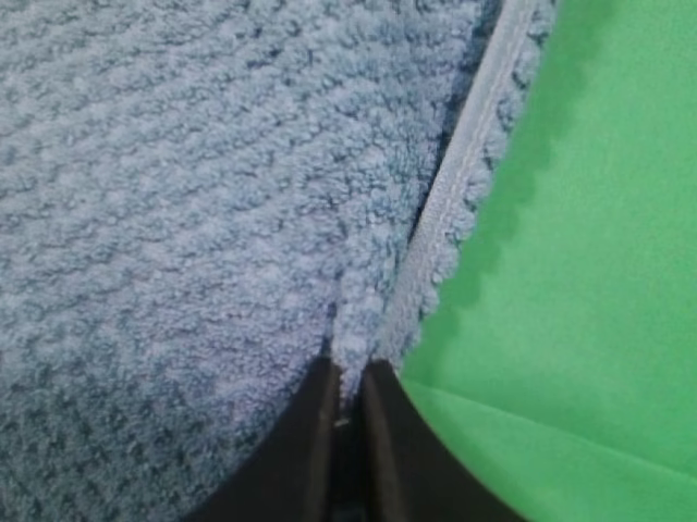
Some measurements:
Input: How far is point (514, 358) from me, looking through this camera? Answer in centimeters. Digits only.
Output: 15.3
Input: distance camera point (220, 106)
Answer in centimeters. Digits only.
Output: 15.3
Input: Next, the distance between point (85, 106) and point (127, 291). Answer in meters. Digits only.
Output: 0.045
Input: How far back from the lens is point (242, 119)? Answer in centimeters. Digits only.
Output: 15.2
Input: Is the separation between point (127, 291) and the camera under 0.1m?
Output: nope
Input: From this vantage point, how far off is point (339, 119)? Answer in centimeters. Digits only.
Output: 14.7
